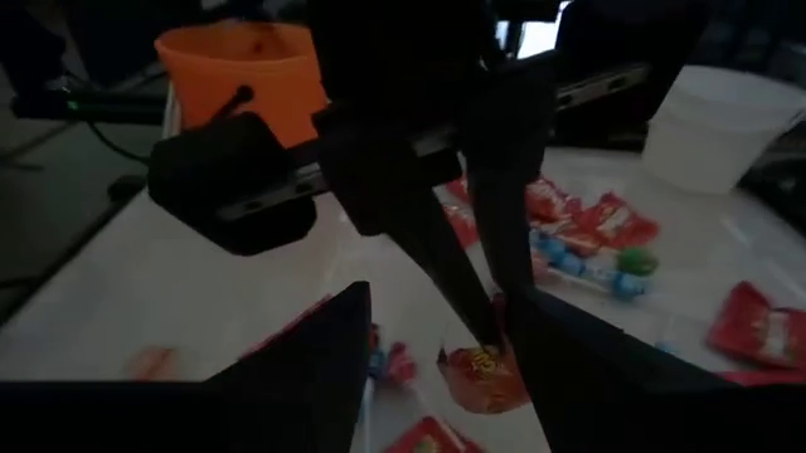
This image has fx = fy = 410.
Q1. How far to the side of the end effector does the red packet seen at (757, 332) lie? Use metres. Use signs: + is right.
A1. 0.255

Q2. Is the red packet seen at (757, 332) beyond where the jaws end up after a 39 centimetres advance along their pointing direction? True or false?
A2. False

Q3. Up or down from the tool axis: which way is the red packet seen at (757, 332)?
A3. down

